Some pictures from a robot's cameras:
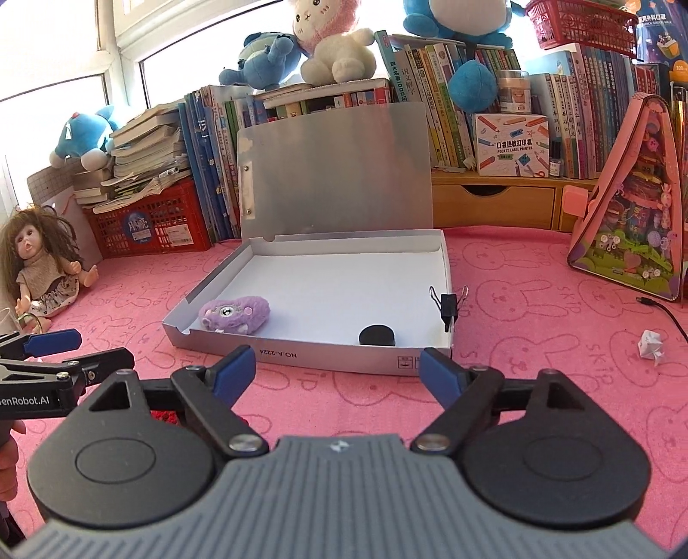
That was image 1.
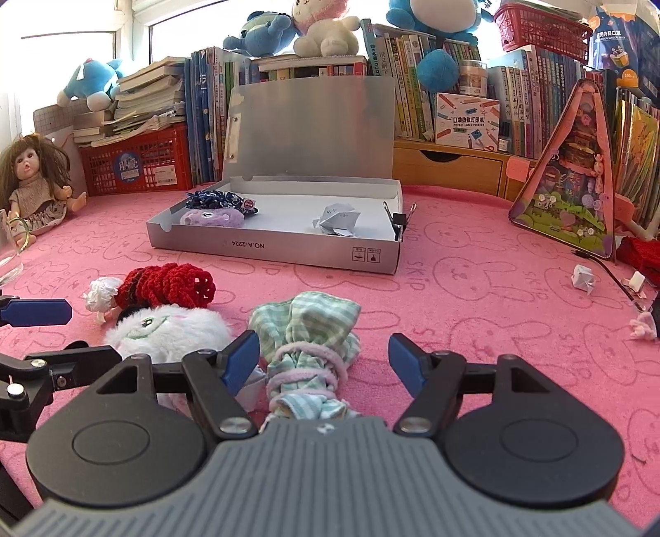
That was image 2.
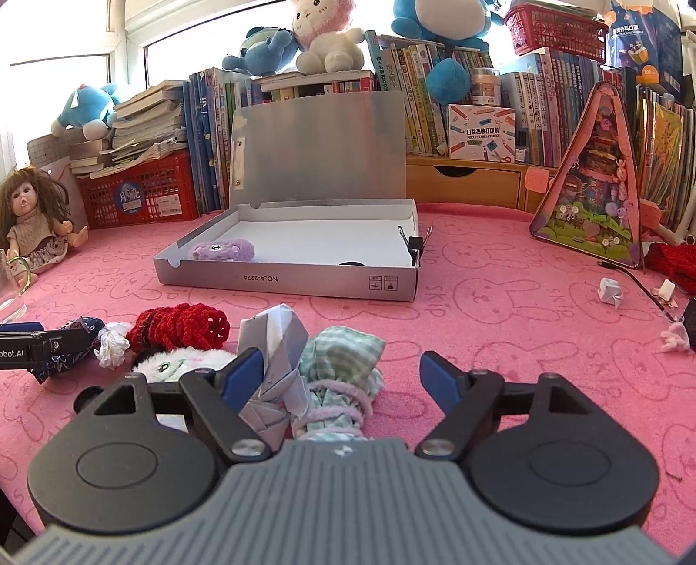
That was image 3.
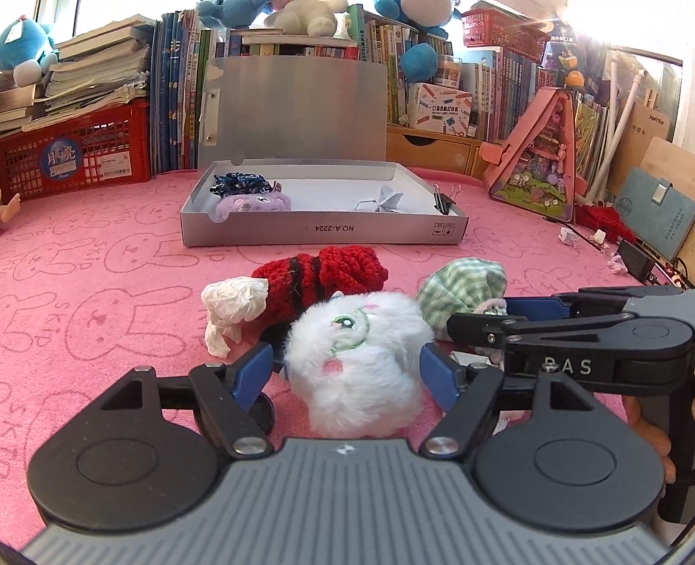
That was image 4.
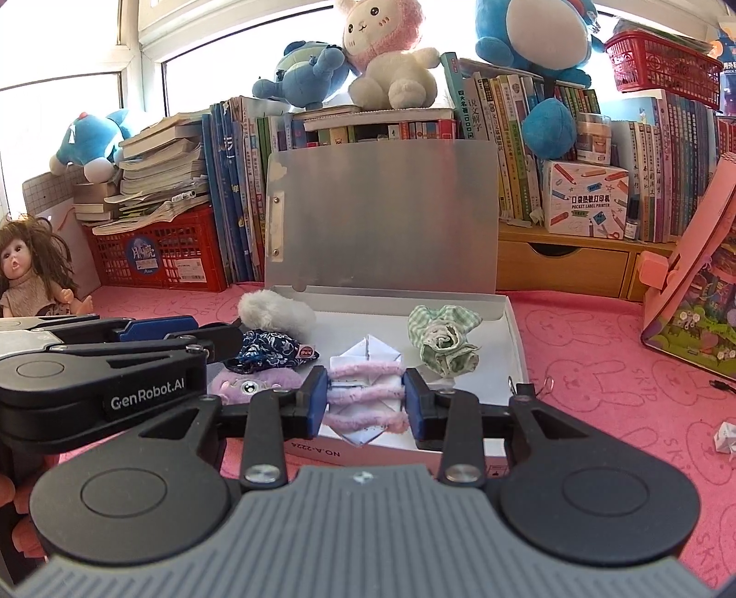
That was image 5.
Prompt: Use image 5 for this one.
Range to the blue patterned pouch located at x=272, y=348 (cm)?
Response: 30.5 cm.

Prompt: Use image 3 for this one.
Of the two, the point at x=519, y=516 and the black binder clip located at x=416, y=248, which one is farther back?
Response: The black binder clip located at x=416, y=248.

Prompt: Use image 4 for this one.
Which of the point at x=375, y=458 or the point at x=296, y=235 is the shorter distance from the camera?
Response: The point at x=375, y=458.

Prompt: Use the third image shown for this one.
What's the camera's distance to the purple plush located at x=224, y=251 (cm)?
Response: 34.1 cm.

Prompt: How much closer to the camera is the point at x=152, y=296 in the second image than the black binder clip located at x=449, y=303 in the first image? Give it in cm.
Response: 8.4 cm.

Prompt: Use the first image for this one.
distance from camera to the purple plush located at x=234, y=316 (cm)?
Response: 31.0 cm.

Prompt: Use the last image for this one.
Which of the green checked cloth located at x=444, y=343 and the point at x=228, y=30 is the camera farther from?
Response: The point at x=228, y=30.

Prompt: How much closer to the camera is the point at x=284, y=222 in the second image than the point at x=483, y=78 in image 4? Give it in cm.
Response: 14.2 cm.

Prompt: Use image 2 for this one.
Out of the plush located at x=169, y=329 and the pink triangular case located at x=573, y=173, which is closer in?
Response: The plush.

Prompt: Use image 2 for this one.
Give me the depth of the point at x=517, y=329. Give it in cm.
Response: 21.7 cm.

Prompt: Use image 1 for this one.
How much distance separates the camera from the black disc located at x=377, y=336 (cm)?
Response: 29.3 cm.

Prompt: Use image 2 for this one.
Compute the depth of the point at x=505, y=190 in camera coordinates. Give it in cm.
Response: 48.2 cm.

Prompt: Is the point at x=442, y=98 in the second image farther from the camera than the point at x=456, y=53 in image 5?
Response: Yes.

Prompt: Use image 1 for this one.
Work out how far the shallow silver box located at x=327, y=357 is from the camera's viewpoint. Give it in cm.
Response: 26.8 cm.

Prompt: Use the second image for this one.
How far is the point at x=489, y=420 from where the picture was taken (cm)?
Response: 5.3 cm.

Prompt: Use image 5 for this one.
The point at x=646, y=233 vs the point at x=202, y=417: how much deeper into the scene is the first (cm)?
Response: 28.6 cm.

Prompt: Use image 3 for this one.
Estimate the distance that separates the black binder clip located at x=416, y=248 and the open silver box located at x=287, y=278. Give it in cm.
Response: 13.0 cm.

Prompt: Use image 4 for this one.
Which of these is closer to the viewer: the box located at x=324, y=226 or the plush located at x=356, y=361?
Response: The plush.

